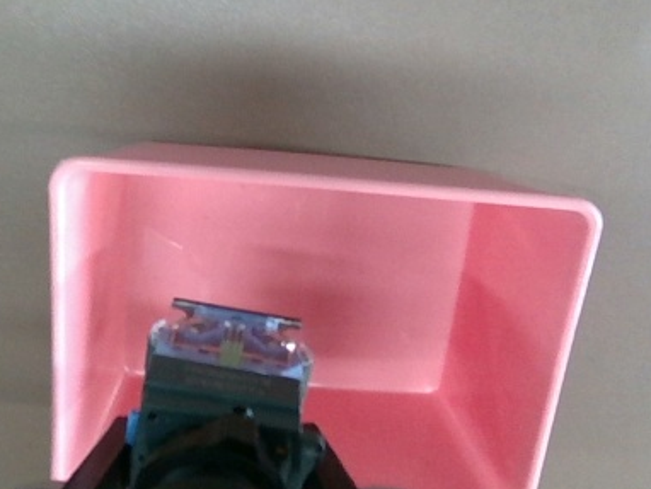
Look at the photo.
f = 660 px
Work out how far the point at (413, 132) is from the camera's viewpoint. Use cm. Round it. 24 cm
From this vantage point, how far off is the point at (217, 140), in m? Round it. 0.23 m
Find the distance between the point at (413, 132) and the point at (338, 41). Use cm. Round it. 4 cm
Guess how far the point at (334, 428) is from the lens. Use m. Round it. 0.25 m
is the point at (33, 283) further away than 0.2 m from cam yep
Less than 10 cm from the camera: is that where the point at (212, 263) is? nope
